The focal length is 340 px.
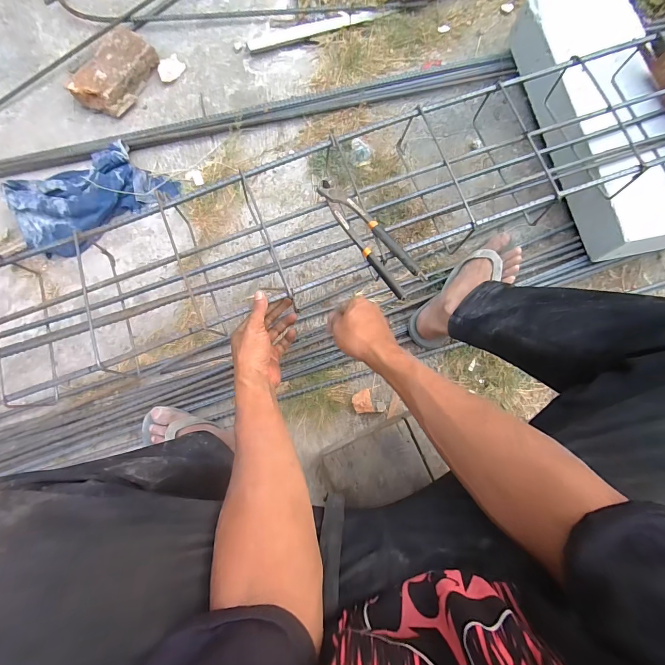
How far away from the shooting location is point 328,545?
351mm

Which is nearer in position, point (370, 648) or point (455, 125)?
point (370, 648)

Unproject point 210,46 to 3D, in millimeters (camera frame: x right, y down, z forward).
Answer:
(-312, -736, 882)

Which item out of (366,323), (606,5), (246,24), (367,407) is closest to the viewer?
(366,323)

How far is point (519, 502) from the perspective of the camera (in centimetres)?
27.0

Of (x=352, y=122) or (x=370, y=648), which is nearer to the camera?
(x=370, y=648)

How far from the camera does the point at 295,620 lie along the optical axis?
25.2 centimetres

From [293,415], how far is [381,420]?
0.587 ft

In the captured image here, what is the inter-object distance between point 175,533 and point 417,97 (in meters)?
0.997

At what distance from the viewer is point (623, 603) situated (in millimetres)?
185

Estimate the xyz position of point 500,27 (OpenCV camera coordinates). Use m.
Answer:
(0.443, -0.808, 0.908)

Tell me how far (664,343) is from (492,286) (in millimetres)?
288

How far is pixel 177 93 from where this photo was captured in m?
0.855

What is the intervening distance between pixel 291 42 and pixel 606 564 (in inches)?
45.51

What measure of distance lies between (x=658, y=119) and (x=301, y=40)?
0.834m

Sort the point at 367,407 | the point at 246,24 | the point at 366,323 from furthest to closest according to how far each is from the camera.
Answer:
the point at 246,24, the point at 367,407, the point at 366,323

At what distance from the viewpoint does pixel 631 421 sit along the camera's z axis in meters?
0.282

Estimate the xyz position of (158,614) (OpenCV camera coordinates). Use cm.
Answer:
(-13.2, 21.4, 26.1)

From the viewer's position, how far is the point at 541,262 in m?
0.746

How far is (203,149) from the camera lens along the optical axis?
32.18 inches

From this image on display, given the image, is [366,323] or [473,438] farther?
[366,323]

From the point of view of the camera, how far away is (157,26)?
888 millimetres

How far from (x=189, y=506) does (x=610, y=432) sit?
384 mm
